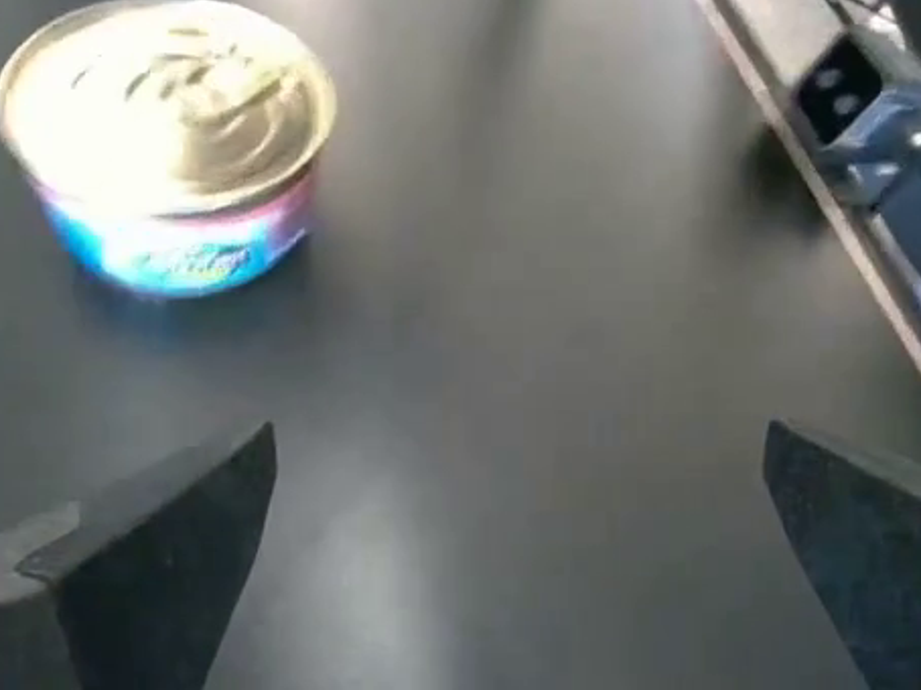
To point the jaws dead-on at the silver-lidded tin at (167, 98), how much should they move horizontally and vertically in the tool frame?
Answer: 94 millimeters to the left, 54 millimeters up
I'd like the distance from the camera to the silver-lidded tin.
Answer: 184 millimeters
